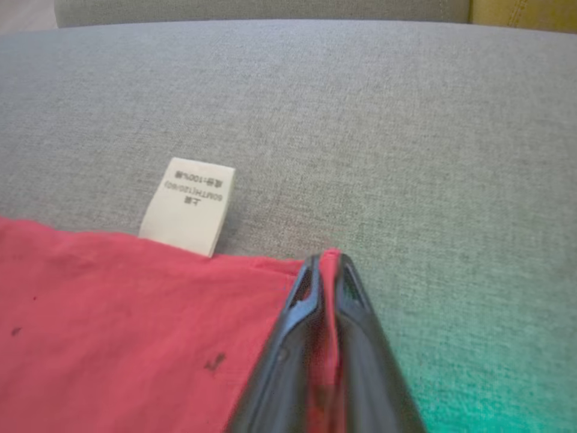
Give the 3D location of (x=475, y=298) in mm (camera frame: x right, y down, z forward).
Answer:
(58, 25, 84)

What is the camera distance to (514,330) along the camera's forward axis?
0.077m

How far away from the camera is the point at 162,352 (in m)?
0.088

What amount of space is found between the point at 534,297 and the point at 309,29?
19.8 centimetres

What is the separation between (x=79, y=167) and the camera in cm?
14.8

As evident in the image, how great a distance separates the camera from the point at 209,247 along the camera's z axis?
10.6cm

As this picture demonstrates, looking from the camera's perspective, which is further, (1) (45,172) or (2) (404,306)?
(1) (45,172)

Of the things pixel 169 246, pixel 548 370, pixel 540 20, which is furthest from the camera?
pixel 540 20

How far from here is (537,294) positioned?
81 mm

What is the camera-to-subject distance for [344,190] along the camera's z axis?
0.372ft

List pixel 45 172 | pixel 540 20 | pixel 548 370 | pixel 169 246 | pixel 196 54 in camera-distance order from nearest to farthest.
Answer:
pixel 548 370, pixel 169 246, pixel 45 172, pixel 196 54, pixel 540 20

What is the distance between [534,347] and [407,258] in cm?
4.4

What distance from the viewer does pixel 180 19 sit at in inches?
15.09

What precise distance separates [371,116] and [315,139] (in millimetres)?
29

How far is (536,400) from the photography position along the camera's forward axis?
68 mm

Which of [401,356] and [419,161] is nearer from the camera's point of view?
[401,356]

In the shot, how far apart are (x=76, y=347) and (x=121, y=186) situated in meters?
0.067

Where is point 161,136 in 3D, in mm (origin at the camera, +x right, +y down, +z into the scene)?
(-59, -37, 149)

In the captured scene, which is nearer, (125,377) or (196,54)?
(125,377)

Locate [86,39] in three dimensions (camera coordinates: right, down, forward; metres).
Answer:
(-0.151, -0.133, 0.245)

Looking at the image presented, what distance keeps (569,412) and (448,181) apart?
0.262 feet

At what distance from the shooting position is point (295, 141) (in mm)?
132
